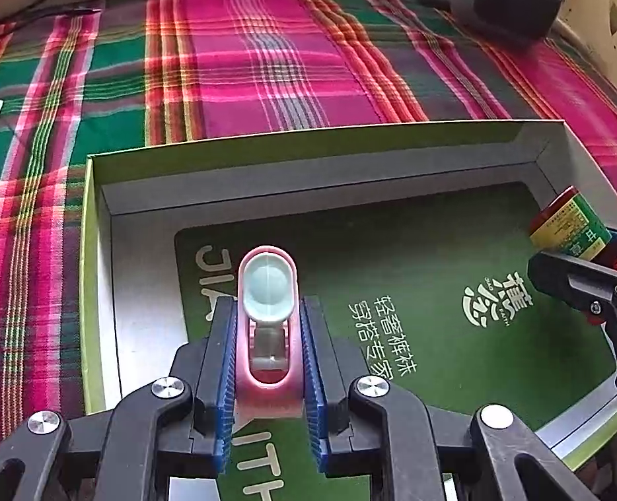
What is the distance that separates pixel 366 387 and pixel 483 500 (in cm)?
3.5

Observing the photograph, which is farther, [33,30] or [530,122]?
[33,30]

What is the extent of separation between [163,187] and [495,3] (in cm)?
33.4

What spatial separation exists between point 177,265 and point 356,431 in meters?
0.098

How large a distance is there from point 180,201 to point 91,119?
78 mm

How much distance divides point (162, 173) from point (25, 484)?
12.0 centimetres

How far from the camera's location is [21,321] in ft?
0.404

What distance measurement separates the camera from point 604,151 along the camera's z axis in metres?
0.259

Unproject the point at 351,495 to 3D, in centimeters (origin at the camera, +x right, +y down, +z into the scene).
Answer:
(1.6, 8.0, 11.5)

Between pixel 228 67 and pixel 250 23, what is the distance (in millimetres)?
66

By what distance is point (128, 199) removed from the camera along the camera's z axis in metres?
0.148

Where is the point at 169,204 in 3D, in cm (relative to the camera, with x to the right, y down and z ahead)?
(-5.6, -1.8, 15.6)

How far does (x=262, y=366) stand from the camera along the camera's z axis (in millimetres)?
102

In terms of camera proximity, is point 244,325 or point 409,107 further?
point 409,107

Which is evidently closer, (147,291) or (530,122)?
(147,291)

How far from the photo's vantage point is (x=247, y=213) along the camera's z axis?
6.47 inches

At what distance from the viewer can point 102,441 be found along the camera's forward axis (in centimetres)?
6.5

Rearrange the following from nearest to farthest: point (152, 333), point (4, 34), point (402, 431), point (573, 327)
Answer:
point (402, 431), point (152, 333), point (573, 327), point (4, 34)

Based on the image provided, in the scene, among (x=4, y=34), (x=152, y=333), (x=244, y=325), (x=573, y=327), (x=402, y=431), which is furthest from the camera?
(x=4, y=34)

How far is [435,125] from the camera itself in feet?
0.546

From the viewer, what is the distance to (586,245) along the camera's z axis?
0.138 m

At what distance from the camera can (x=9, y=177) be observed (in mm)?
152

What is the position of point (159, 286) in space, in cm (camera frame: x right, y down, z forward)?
(-5.4, 1.4, 14.1)
